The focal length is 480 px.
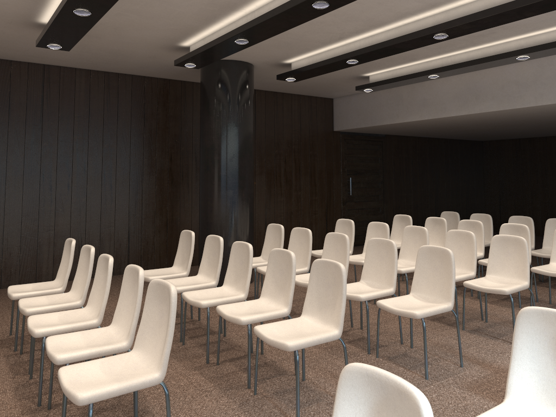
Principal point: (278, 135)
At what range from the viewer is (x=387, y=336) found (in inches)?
175

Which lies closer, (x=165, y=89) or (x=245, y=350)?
(x=245, y=350)

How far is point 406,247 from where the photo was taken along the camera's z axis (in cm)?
578

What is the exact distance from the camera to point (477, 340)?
434 cm

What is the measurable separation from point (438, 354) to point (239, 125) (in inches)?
152

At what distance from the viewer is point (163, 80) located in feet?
26.2

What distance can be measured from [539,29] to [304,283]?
12.7ft

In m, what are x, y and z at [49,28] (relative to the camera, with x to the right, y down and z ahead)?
(-2.19, -1.02, 4.57)

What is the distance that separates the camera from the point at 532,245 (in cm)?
683

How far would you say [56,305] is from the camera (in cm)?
381

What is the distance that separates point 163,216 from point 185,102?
195 centimetres

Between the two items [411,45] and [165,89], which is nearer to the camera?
[411,45]

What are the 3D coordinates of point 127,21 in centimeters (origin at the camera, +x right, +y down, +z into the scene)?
(-161, -121, 508)

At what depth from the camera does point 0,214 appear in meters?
6.50

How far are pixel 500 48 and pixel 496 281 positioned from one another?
2.93m

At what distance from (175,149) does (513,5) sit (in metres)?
5.59

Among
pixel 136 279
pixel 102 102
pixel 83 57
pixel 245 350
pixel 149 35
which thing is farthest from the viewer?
pixel 102 102

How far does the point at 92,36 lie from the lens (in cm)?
560

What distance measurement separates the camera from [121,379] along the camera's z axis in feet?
7.99

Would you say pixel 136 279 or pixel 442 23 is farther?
pixel 442 23

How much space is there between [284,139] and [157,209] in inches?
113

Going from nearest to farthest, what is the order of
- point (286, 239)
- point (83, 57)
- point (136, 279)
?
point (136, 279) → point (83, 57) → point (286, 239)

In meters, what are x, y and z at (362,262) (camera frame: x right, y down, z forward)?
(1.03, 1.54, 5.74)
